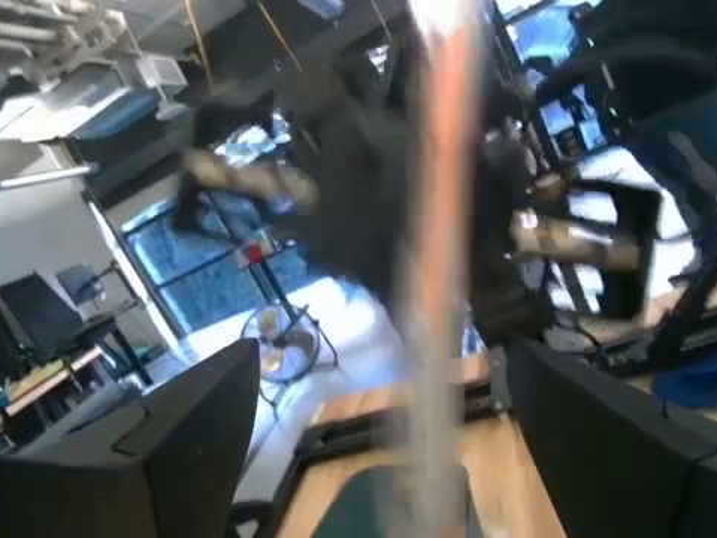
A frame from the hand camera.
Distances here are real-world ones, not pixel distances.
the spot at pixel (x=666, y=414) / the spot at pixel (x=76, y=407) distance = 13.4 ft
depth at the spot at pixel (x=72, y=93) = 13.1 ft
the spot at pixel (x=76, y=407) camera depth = 11.3 ft
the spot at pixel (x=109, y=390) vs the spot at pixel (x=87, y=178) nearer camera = the spot at pixel (x=109, y=390)
